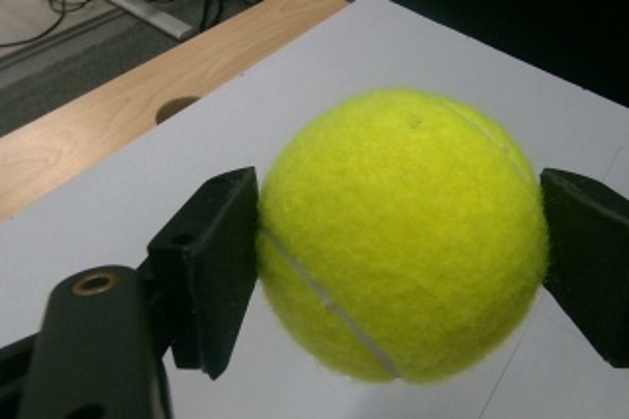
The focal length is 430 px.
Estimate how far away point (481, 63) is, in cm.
41.2
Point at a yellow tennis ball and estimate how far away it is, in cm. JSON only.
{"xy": [402, 235], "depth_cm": 6.6}
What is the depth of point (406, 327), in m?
0.070
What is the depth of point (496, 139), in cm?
7.7
